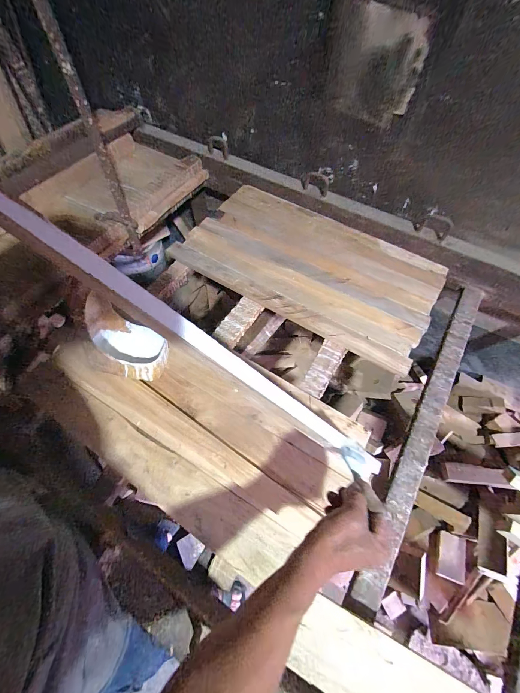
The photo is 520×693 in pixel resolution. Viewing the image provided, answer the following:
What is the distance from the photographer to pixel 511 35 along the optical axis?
533 mm

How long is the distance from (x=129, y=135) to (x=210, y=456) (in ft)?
4.148

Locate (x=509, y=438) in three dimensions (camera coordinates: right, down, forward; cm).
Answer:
(89.4, 32.8, 103.0)

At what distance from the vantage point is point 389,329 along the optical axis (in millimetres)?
719

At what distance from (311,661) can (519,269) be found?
95.4 centimetres

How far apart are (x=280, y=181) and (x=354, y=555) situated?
1.055 m

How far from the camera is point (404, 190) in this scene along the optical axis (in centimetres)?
85.1

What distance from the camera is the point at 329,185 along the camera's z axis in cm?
91.9

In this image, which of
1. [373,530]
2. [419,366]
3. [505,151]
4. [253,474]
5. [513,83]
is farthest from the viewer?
[419,366]

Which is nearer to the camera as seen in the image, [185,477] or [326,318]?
[185,477]

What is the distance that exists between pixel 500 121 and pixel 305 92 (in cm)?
50.4

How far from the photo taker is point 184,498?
1.750 ft

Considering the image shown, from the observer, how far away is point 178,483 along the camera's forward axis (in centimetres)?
54.7

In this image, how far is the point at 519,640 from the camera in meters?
0.466

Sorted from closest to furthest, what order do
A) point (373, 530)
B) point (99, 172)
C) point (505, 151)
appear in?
point (373, 530) < point (505, 151) < point (99, 172)

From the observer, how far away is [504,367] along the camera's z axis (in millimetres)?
1104

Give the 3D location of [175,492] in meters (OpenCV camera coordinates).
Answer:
(-0.159, 0.274, 0.539)

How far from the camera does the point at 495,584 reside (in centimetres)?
90.5

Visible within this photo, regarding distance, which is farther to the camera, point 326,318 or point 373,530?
point 326,318

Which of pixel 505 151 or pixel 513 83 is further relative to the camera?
pixel 505 151

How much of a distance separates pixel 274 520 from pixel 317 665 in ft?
0.620

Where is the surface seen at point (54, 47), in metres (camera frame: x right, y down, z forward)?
(-0.386, -0.562, 0.540)

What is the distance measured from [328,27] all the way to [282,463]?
1.033 m
